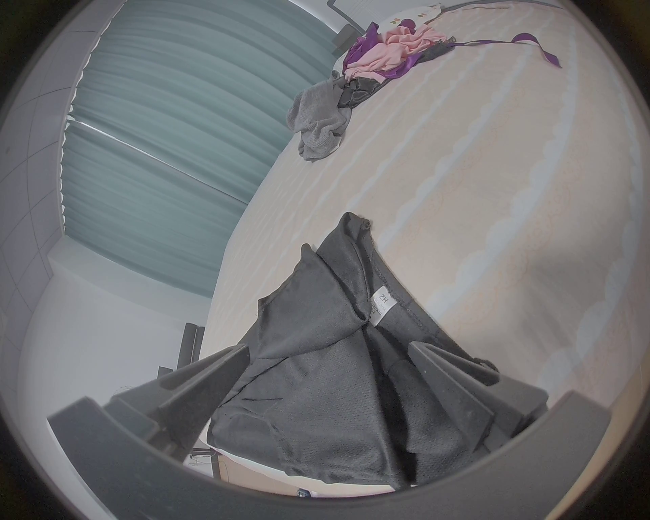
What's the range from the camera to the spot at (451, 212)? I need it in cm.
11.0 cm
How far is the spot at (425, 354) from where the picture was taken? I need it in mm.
72 mm
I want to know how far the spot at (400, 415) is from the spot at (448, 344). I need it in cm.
4.9 cm
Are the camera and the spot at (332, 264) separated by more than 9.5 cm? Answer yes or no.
Yes
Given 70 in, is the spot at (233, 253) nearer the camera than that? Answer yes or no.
Yes
